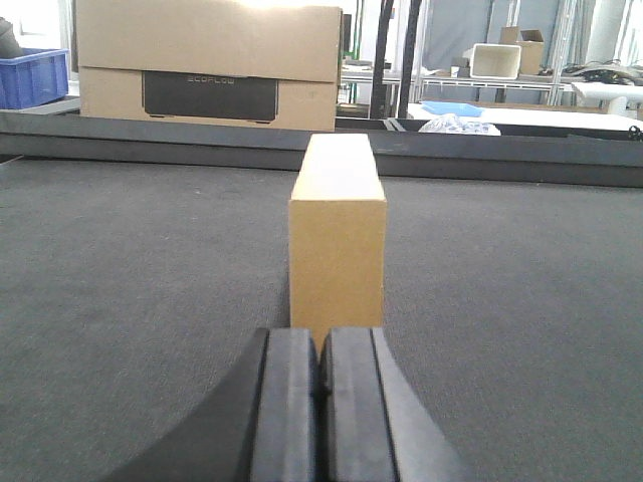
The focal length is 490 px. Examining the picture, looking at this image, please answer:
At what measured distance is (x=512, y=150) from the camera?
3.120ft

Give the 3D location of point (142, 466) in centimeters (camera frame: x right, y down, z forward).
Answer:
(-2.6, 3.7, 7.6)

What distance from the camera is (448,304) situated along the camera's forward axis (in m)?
0.487

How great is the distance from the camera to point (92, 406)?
1.075ft

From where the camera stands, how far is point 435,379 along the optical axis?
37.7 centimetres

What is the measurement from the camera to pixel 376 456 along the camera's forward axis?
8.3 cm

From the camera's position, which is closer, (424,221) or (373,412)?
(373,412)

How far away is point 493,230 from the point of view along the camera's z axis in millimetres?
699

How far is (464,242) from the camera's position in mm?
651

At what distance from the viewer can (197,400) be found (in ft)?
1.109

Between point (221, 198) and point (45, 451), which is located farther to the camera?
point (221, 198)

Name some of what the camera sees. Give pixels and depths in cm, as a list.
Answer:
- blue bin (35,79): 168.8 cm

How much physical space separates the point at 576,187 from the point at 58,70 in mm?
1787

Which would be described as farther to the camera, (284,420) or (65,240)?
(65,240)

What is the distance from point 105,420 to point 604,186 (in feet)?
3.145

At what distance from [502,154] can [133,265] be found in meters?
0.719

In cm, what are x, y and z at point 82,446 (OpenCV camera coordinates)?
(-13.7, 13.3, 29.5)

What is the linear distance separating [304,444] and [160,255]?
0.500 m
